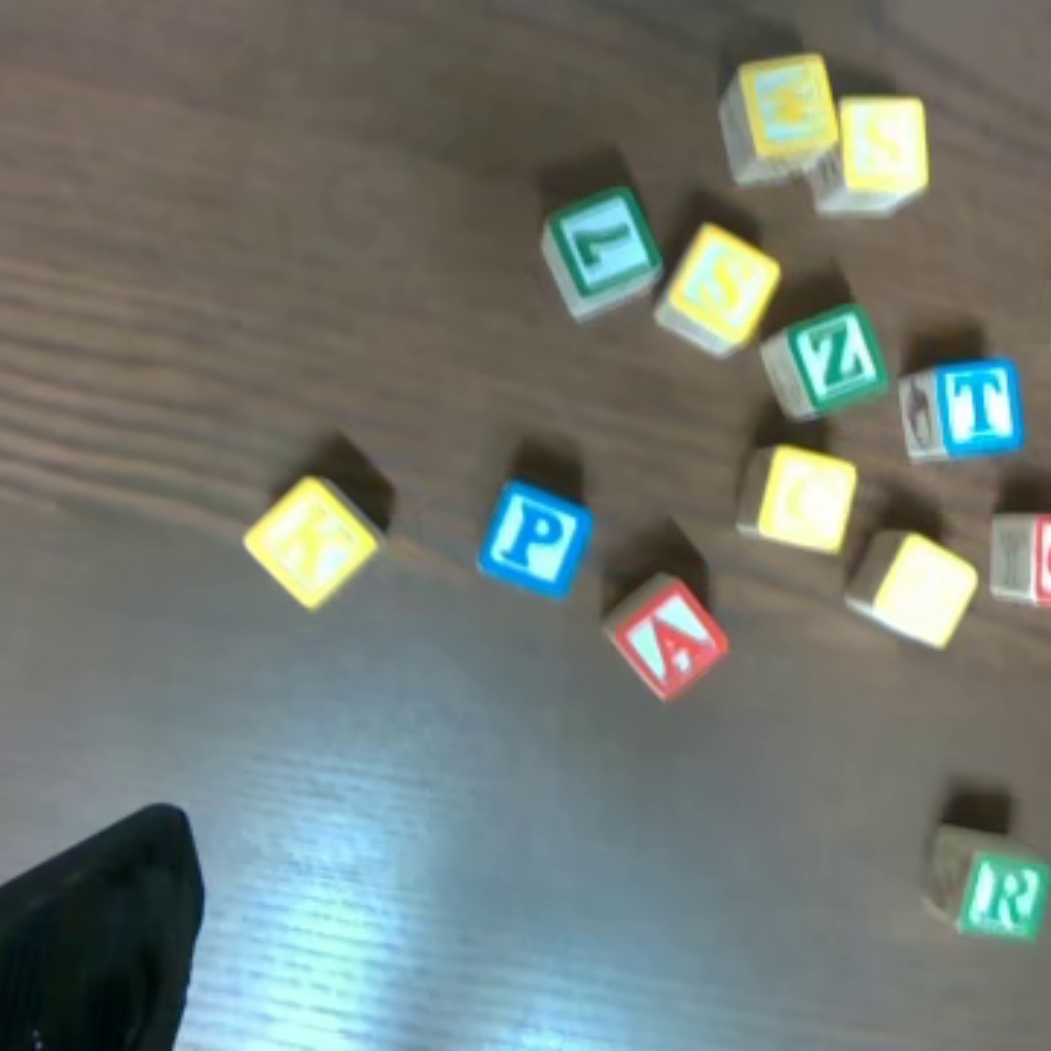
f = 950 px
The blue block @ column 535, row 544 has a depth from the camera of 12.2 inches.
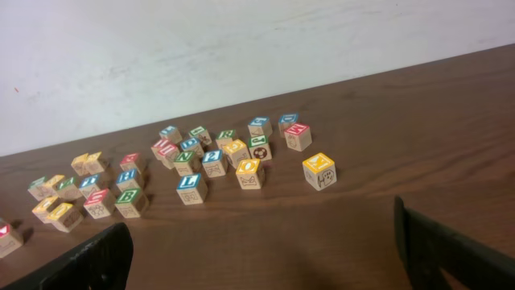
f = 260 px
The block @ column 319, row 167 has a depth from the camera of 12.7 inches.
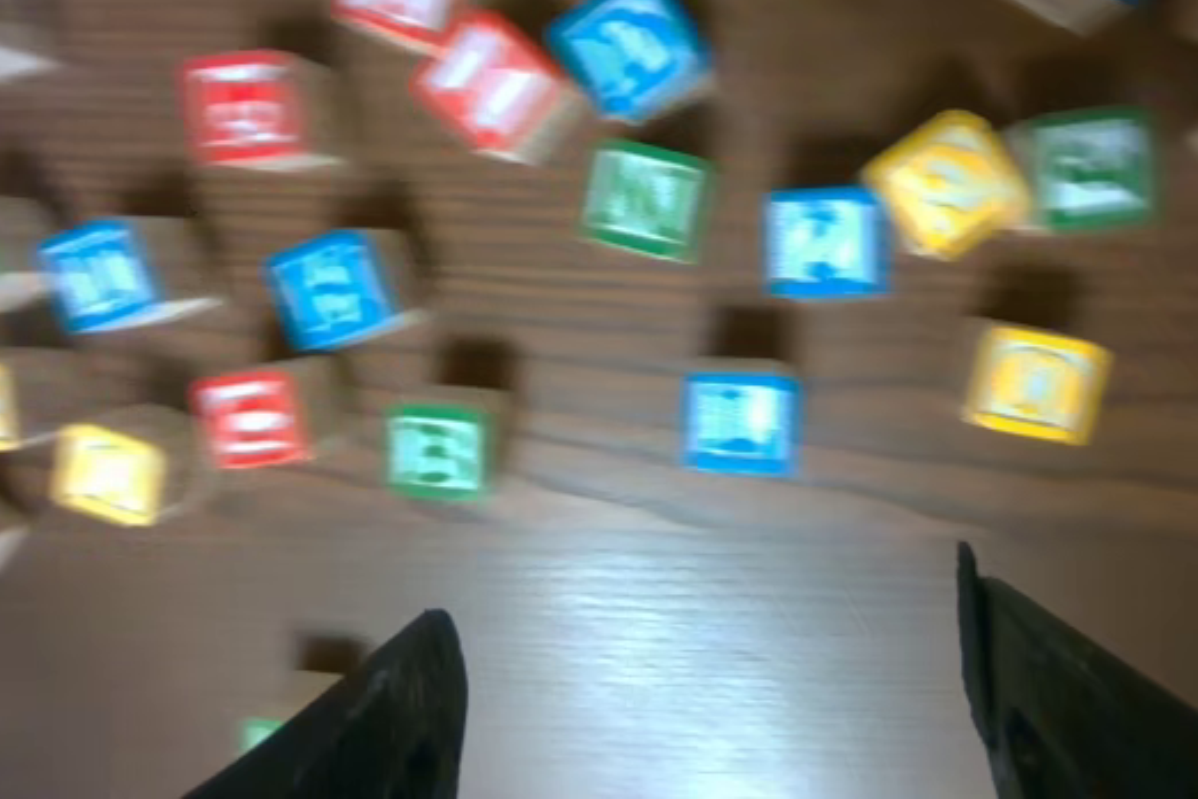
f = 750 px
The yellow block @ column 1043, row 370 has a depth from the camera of 8.4 inches.
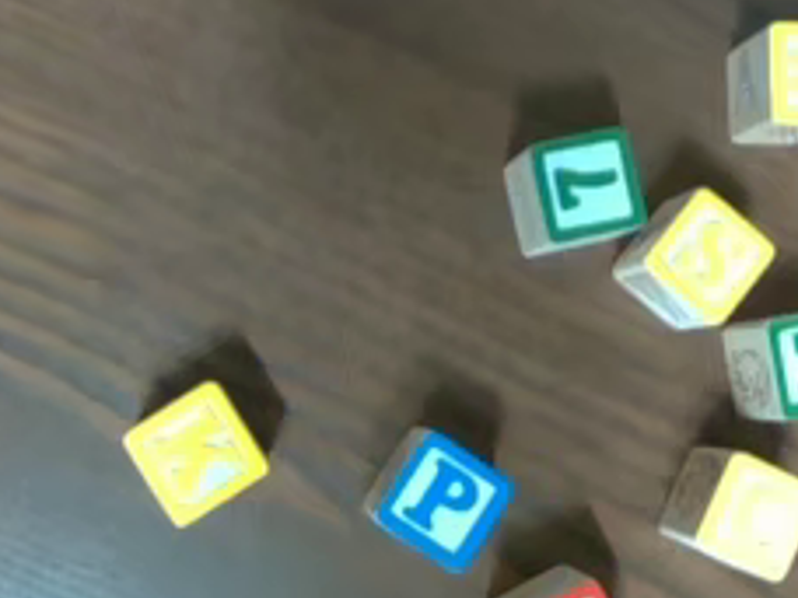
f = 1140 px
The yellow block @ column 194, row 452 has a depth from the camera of 12.4 inches.
